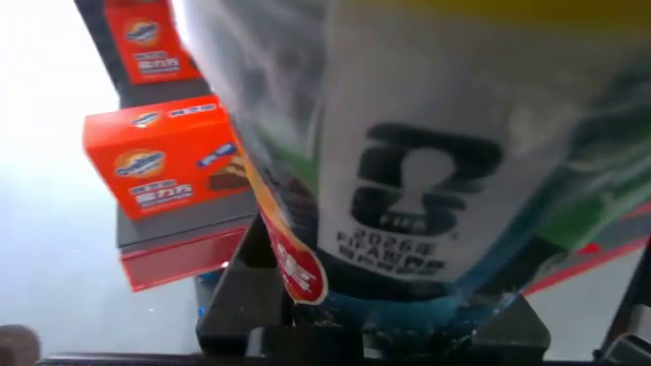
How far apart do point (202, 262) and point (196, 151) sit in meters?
0.12

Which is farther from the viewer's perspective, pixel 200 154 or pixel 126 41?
pixel 126 41

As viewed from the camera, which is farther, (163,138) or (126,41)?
(126,41)

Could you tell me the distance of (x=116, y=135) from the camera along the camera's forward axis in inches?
10.24

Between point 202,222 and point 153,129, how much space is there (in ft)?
0.33

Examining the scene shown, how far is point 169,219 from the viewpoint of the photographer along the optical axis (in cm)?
32.2

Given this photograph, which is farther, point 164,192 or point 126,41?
point 126,41

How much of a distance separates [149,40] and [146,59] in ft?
0.08

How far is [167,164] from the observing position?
285mm

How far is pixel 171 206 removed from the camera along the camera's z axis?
32.2 cm

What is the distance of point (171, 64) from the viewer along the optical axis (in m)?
0.43

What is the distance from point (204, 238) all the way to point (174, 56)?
245mm

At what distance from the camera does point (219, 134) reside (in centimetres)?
28.2

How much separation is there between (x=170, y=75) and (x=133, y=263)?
24.8 cm

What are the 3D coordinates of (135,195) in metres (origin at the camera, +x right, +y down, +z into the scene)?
(-0.169, 0.011, 0.297)

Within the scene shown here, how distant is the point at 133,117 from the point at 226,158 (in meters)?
0.08

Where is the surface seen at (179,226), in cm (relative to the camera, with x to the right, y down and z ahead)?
(-14.0, 4.1, 31.9)

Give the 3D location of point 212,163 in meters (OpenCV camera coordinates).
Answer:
(-0.103, -0.018, 0.301)

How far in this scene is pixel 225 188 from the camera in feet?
1.08

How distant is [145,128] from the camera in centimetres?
26.5

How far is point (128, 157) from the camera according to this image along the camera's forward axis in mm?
267
